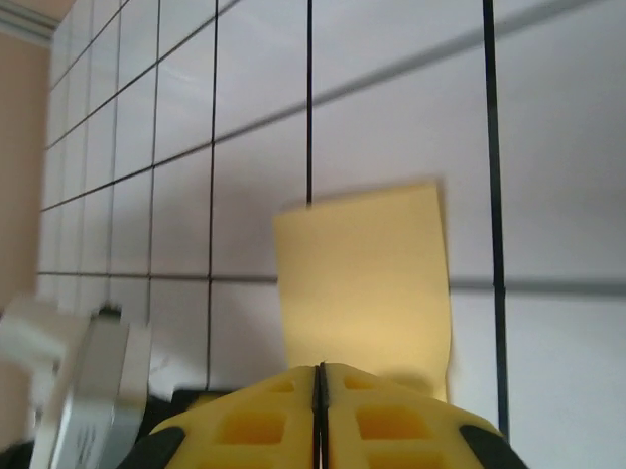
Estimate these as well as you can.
**Question:** Looking at this photo, what's the depth of the spot at column 457, row 288?
(A) 66 centimetres
(B) 33 centimetres
(C) 132 centimetres
(D) 16 centimetres
**Answer:** (D) 16 centimetres

**Question:** How far is the spot at column 545, row 127 from me, looking through this camera?
(A) 43 centimetres
(B) 14 centimetres
(C) 25 centimetres
**Answer:** (B) 14 centimetres

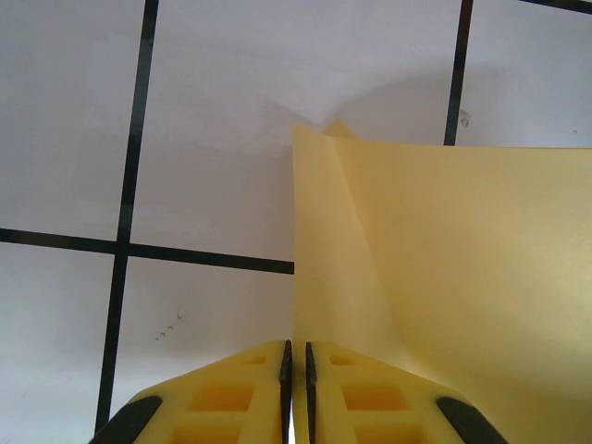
**Question:** Looking at this photo, what's the depth of the spot at column 340, row 361?
(A) 8 centimetres
(B) 15 centimetres
**Answer:** (A) 8 centimetres

**Question:** How far is the spot at column 175, row 68 from me, looking through this camera?
(A) 16 centimetres
(B) 11 centimetres
(C) 23 centimetres
(D) 33 centimetres
**Answer:** (B) 11 centimetres

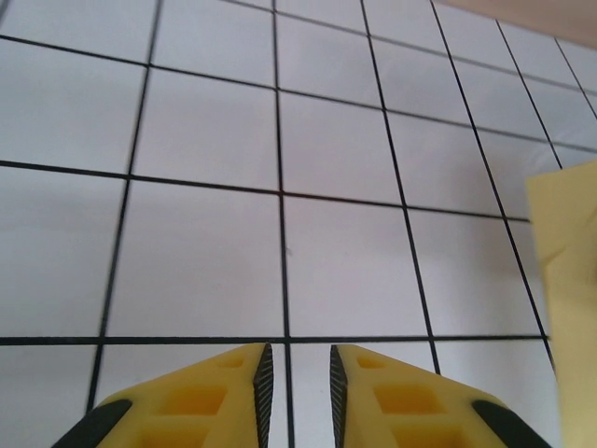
**Question:** Looking at this photo, what's the depth of the spot at column 502, row 336?
(A) 26 centimetres
(B) 18 centimetres
(C) 56 centimetres
(D) 38 centimetres
**Answer:** (A) 26 centimetres

**Question:** How far is the spot at column 29, row 251 from me, looking through this camera?
(A) 70 centimetres
(B) 10 centimetres
(C) 20 centimetres
(D) 37 centimetres
**Answer:** (C) 20 centimetres

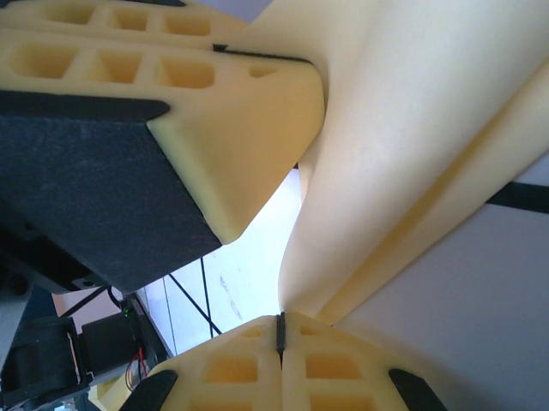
**Question:** Looking at this photo, what's the depth of the spot at column 237, row 133?
(A) 19 centimetres
(B) 9 centimetres
(C) 6 centimetres
(D) 13 centimetres
**Answer:** (C) 6 centimetres

**Question:** How far is the spot at column 317, row 344 from me, looking through this camera?
(A) 7 centimetres
(B) 5 centimetres
**Answer:** (A) 7 centimetres

